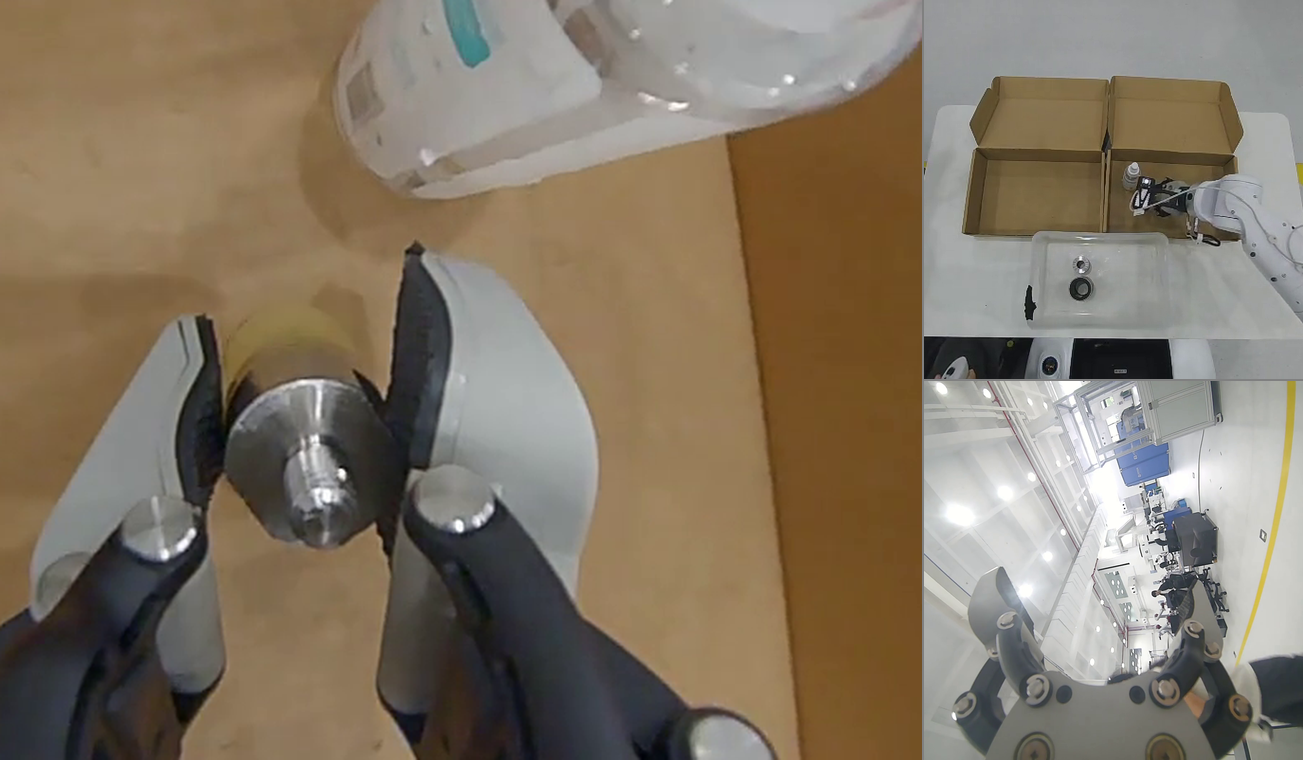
**Question:** Need depth of the small metal cylinder at <308, 457> from the camera. Roughly is fine.
**Answer:** ~10 cm.

**Question:** Depth to the surface at <921, 217>, please. Roughly is fine.
**Answer:** ~14 cm.

**Question:** I'd like the distance from the camera to the surface at <198, 148>. Roughly is fine.
**Answer:** ~14 cm.

**Question:** Next: the surface at <906, 23> or the surface at <525, 374>, which is closer to the camera?
**Answer:** The surface at <906, 23>.

**Question:** What's the z-distance of the surface at <671, 101> from the camera? Roughly is fine.
**Answer:** ~7 cm.

**Question:** Tell me the distance from the viewpoint to the surface at <167, 212>. Roughly is fine.
**Answer:** ~14 cm.

**Question:** I'd like the distance from the camera to the surface at <424, 68>. Roughly is fine.
**Answer:** ~10 cm.

